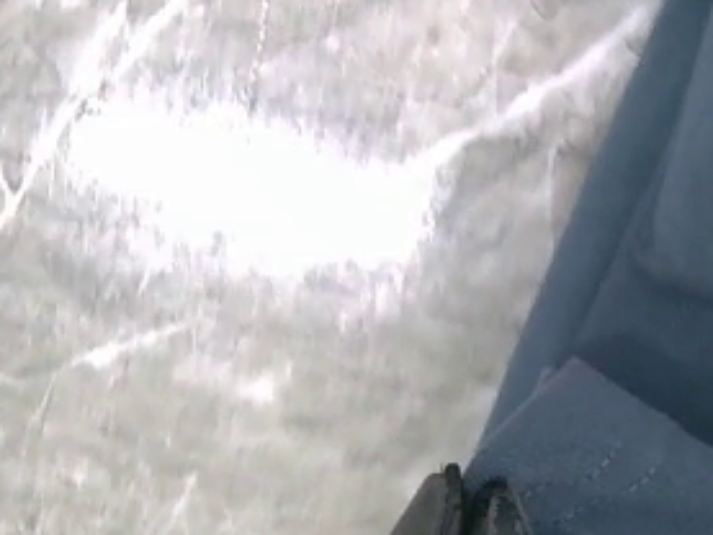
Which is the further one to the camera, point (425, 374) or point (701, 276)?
point (425, 374)

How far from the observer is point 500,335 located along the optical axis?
18.7 cm

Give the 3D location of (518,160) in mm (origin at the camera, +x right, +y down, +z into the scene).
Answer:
(28, -18, 174)

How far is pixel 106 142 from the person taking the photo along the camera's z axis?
7.44 inches

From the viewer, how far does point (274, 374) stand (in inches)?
7.86

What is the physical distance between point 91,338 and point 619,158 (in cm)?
10.7

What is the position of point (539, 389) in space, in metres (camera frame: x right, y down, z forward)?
(0.033, 0.022, 0.177)

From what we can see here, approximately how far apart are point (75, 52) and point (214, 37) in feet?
0.081

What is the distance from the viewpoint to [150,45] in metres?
0.181

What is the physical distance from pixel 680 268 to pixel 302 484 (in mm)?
89

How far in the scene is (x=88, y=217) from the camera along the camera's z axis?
19.5 cm

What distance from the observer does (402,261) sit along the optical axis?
0.609ft

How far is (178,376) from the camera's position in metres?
0.204

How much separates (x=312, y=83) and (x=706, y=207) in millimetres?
69

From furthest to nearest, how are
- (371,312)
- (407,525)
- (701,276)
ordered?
(371,312), (701,276), (407,525)

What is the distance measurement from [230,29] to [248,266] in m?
0.042

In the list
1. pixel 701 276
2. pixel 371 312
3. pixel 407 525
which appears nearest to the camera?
pixel 407 525

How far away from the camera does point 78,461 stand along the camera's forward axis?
216mm

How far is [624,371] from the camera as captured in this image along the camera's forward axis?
0.578ft

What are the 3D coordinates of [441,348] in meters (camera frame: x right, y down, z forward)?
(0.016, 0.015, 0.190)

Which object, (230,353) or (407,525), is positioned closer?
(407,525)

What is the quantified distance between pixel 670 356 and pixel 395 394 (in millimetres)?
54
